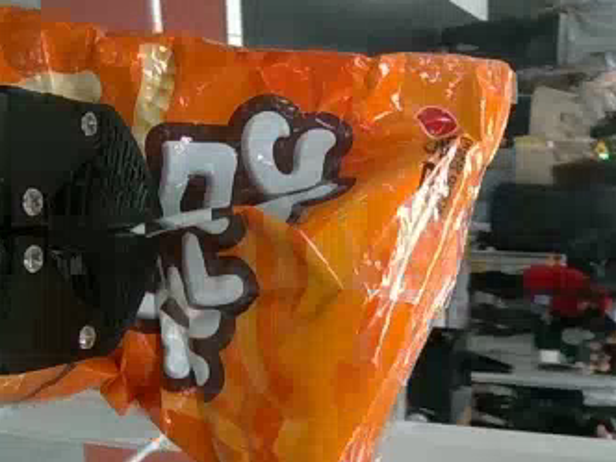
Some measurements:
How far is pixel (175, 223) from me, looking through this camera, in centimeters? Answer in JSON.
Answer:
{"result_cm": 20.2}
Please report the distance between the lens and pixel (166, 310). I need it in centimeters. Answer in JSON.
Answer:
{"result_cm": 20.5}
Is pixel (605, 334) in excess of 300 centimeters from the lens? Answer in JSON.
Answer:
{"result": true}
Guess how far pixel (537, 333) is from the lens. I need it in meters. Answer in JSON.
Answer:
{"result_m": 5.024}
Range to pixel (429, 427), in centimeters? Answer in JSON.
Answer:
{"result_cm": 26.0}
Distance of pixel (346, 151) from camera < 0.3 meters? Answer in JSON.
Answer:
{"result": true}
